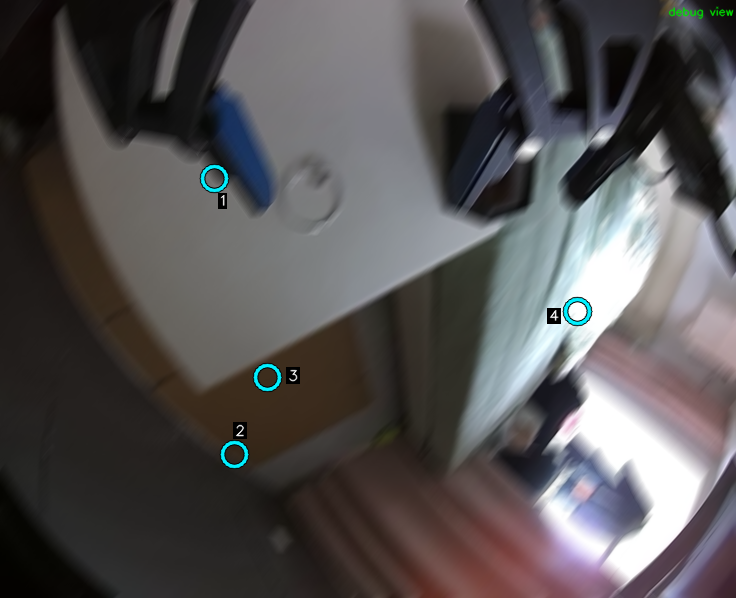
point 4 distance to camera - 43.0in.
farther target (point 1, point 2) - Point 2.
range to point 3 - 32.3in.
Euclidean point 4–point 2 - 65.4in.
